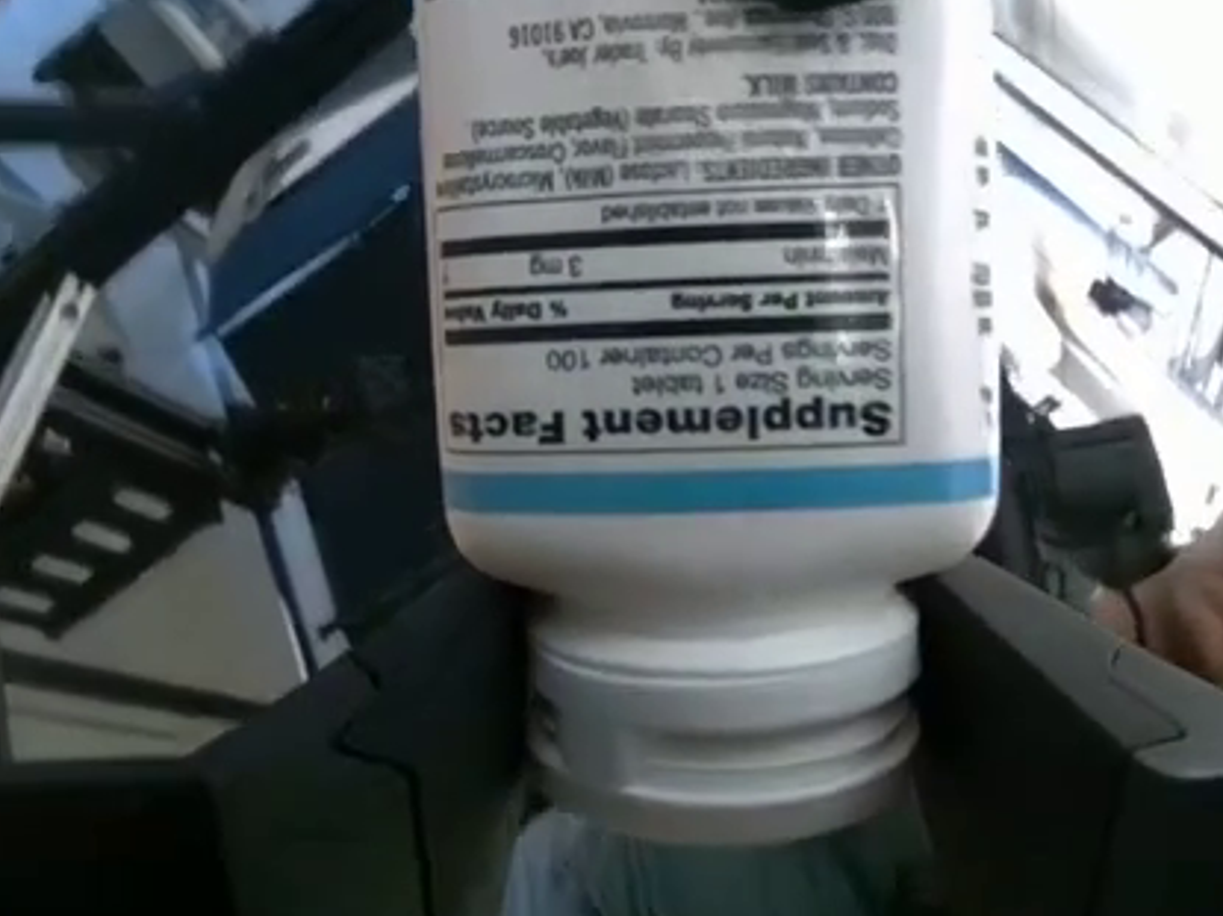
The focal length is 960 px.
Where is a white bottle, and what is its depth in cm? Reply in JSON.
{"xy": [708, 160], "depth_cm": 7.8}
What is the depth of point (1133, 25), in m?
3.008
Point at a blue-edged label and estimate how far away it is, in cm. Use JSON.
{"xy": [906, 484], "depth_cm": 7.9}
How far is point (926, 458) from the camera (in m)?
0.079
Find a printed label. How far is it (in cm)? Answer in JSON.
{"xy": [664, 122], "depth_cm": 7.8}
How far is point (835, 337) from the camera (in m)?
0.078
